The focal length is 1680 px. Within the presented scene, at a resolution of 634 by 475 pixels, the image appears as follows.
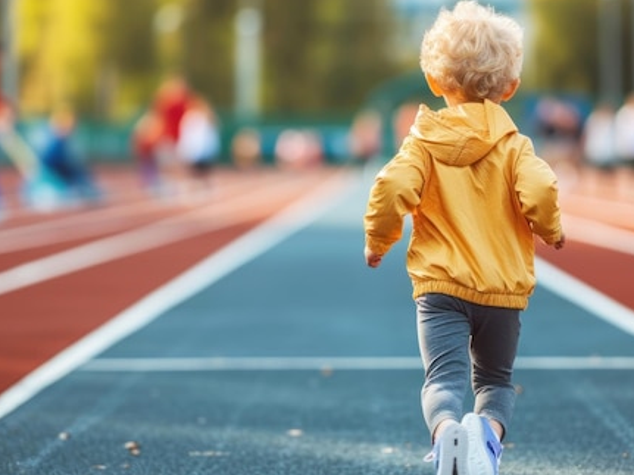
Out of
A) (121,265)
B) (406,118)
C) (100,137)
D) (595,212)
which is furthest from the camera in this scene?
(100,137)

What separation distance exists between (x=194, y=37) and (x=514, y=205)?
6677 centimetres

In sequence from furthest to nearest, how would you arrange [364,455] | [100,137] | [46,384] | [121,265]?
[100,137], [121,265], [46,384], [364,455]

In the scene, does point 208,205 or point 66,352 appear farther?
point 208,205

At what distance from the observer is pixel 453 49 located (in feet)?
16.1

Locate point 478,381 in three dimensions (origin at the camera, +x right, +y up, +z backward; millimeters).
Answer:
(501, -446, -5198)

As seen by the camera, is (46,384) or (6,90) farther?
(6,90)

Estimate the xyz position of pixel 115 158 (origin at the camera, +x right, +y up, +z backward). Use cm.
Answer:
(-782, 308, -6551)

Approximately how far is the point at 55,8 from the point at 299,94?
37.3ft

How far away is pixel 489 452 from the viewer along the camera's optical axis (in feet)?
15.9

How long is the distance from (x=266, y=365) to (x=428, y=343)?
133 inches

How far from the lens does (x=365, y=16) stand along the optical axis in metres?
75.7

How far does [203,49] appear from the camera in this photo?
71.8 metres

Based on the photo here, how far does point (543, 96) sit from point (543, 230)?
212 ft

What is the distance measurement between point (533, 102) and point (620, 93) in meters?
4.88

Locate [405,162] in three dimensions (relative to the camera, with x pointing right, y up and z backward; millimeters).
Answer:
(258, 219, -4912)

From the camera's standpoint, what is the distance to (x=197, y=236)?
19.7 meters

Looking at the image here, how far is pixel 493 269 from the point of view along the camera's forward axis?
16.3 feet

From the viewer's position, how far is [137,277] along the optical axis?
13.8 m

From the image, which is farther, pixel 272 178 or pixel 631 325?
pixel 272 178

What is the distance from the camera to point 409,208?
4926mm

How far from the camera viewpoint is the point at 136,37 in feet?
234

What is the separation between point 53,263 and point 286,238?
15.2ft
